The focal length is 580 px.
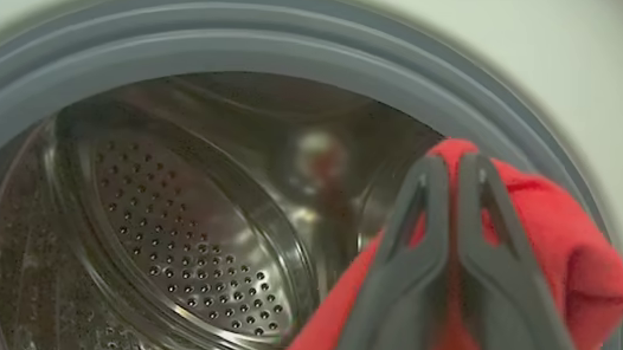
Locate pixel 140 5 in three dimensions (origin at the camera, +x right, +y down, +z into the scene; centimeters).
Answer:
(-5.8, -5.8, 20.9)

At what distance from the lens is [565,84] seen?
8.21 inches

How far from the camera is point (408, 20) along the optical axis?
0.671 ft

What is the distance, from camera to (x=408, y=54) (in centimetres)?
20.6

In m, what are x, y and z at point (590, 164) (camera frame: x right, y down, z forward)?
(0.113, -0.002, 0.221)

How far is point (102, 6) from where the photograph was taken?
0.693ft

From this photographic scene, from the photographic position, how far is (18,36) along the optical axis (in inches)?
8.58

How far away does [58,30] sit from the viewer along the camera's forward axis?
21.5cm

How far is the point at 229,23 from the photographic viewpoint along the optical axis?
0.208 meters

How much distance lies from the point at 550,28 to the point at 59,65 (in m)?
0.173

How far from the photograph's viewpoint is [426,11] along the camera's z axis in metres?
0.201

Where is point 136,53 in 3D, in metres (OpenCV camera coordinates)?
(-0.058, -0.042, 0.211)

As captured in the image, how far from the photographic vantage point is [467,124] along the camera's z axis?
0.214m
